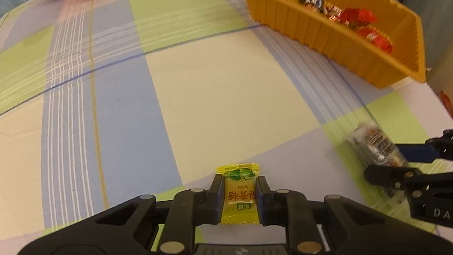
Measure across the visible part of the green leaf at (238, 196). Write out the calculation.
Actual span ≈ 4.2 cm
Opposite edges: (237, 163), (239, 224)
Apparent span = √((239 − 237)² + (224 − 163)²) = 61 px
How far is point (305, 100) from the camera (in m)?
0.249
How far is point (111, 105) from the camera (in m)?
0.221
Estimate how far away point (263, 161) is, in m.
0.206
